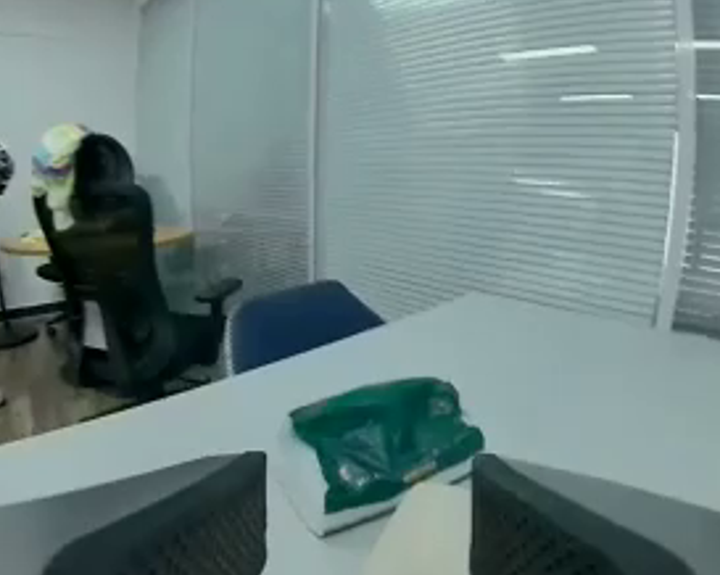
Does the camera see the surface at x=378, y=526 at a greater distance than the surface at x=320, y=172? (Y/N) N
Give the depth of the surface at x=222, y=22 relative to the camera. About 1.6 meters
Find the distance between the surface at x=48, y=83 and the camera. About 2.2 meters
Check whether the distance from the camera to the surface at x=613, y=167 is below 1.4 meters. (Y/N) Y
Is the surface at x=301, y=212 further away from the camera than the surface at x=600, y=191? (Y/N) Y
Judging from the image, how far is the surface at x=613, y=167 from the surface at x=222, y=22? About 1.8 meters
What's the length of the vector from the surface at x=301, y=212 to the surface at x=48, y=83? About 2.4 meters
